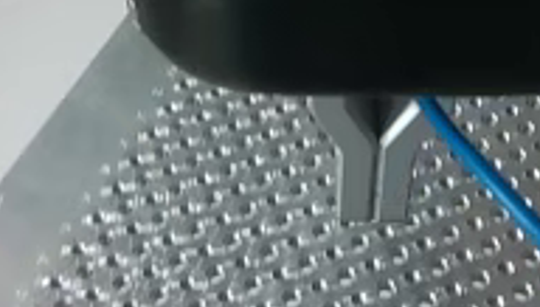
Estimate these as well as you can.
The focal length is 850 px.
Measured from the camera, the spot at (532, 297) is 0.39 metres away.
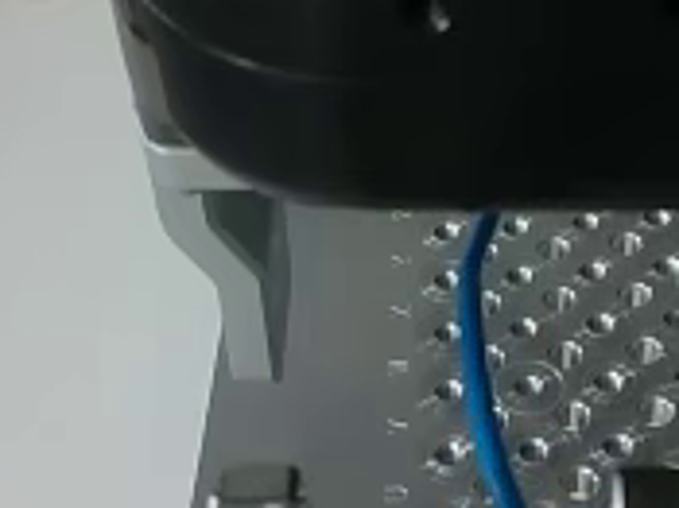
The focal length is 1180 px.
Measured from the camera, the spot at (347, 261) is 0.34 metres away.
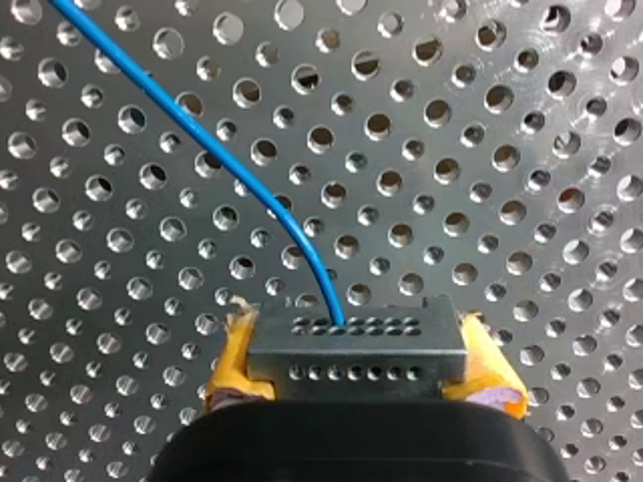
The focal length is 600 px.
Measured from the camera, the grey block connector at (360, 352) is 0.12 metres away.
